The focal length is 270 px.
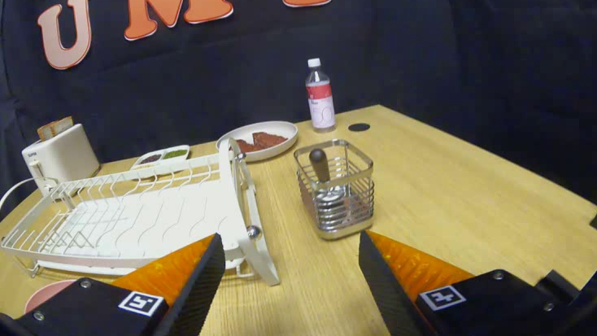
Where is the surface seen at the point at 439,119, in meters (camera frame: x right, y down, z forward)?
(0.516, -0.184, 0.858)

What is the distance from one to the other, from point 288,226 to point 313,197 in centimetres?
7.7

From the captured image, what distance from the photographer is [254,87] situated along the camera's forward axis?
72.1 cm

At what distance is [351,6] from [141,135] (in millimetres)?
798

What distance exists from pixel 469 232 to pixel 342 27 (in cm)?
69.8

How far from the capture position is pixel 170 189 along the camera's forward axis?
44.4 centimetres

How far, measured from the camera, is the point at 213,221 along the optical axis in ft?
1.14

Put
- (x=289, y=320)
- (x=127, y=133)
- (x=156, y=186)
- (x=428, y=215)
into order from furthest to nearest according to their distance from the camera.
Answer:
(x=127, y=133), (x=156, y=186), (x=428, y=215), (x=289, y=320)

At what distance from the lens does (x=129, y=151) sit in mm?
755

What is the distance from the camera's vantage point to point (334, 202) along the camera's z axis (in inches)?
10.86

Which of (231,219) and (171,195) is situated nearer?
(231,219)

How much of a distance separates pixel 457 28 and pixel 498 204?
76.9 centimetres

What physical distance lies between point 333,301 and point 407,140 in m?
0.40

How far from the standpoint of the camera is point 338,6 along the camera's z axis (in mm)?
631

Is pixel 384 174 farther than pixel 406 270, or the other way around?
pixel 384 174

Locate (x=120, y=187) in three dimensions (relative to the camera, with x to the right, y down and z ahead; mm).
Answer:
(-388, 65, 492)

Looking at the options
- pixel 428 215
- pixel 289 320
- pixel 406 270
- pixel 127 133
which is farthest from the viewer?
pixel 127 133

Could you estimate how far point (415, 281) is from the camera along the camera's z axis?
0.10 metres

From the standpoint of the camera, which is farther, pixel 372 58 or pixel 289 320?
pixel 372 58

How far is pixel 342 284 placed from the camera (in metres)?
0.23

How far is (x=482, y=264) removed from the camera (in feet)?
0.64

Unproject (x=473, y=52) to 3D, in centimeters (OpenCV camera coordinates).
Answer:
(60.1, -41.1, 67.6)

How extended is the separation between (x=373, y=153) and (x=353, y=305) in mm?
333
